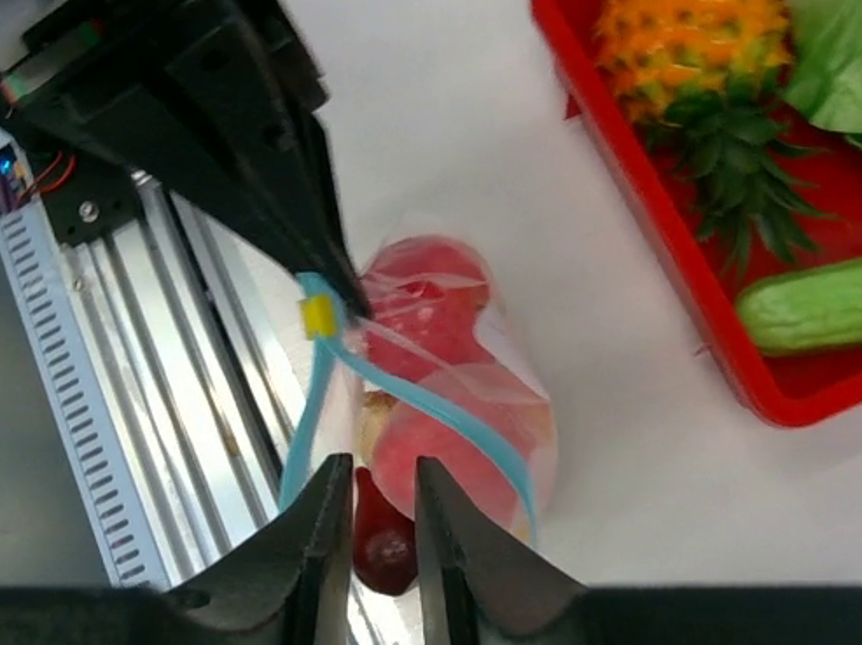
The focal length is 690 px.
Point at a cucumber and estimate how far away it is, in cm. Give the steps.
Pixel: (847, 301)
Opposite edges: (836, 263), (846, 344)
Size in pixels = √((846 − 836)² + (344 − 263)²) = 82 px
Real size ≈ 4.5 cm
Distance = focal length × real size ÷ size in pixels = 690 × 4.5 ÷ 82 = 37.9 cm
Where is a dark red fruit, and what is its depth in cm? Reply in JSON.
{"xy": [385, 551], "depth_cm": 31.3}
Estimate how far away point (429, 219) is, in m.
0.47
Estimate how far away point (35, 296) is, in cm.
51.2
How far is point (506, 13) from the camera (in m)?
0.48
